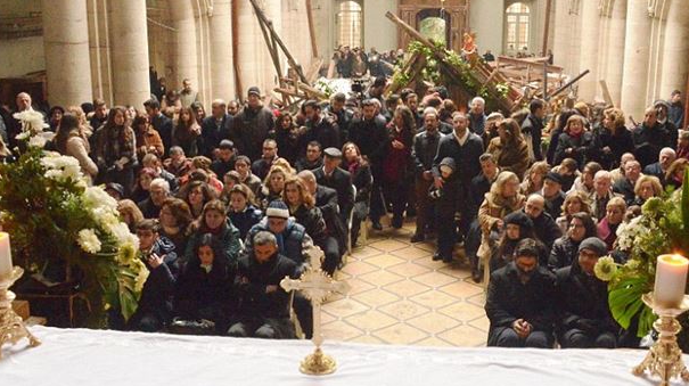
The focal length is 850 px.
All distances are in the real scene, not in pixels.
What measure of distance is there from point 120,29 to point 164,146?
2.35 m

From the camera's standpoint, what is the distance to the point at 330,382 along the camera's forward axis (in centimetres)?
289

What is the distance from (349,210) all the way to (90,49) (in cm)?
505

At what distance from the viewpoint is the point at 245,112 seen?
33.4ft

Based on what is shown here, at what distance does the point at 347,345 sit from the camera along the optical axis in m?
3.19

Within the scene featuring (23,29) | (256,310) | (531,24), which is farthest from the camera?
(531,24)

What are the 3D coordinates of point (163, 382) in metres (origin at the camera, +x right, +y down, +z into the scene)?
(-0.61, 0.64, 2.93)

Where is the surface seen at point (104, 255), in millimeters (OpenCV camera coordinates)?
(-1224, 318, 4393)

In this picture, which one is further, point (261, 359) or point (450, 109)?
point (450, 109)

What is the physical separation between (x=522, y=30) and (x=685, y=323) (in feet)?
98.5

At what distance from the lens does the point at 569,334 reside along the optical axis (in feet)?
17.7

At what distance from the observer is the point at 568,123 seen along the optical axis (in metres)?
9.34

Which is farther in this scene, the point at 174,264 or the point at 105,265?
the point at 174,264

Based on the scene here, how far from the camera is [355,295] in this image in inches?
309

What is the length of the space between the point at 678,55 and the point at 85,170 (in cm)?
1076

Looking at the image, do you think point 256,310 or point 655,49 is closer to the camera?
point 256,310

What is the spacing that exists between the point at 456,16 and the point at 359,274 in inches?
975

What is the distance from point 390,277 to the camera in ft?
27.3

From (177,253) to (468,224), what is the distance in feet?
11.4

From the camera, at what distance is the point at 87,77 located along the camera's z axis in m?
11.1

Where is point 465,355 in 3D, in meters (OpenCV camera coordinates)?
(0.44, 0.59, 3.09)

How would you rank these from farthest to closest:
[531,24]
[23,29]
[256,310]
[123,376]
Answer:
[531,24]
[23,29]
[256,310]
[123,376]

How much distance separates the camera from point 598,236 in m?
6.22
